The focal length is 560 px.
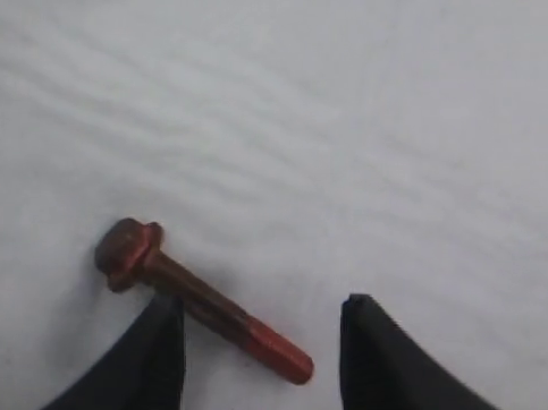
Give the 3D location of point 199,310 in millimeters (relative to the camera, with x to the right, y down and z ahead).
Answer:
(-21, 30, 158)

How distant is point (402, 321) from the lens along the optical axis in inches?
7.71

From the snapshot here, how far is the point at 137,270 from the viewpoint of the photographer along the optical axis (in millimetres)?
148

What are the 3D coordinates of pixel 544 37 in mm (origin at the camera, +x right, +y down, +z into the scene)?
(102, -64, 209)

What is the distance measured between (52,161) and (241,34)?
0.07m

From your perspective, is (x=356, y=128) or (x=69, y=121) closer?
(x=69, y=121)

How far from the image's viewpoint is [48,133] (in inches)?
5.63

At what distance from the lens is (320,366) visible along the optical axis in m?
0.18

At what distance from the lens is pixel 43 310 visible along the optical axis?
0.15m

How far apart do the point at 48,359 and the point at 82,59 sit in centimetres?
8.1

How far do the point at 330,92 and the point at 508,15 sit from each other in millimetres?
80

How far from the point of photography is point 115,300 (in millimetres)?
155

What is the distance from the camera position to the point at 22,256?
5.68 inches

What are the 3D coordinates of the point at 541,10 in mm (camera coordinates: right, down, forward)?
(101, -73, 207)

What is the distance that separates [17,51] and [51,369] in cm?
8.4

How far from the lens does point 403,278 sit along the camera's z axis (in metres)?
0.19

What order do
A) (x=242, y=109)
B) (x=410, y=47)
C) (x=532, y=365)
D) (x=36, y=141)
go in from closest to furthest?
(x=36, y=141)
(x=242, y=109)
(x=410, y=47)
(x=532, y=365)

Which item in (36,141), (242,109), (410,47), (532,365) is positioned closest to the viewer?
(36,141)

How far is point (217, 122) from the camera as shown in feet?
0.53

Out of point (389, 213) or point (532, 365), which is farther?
point (532, 365)

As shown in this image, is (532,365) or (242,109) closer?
(242,109)

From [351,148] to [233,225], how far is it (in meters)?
0.05
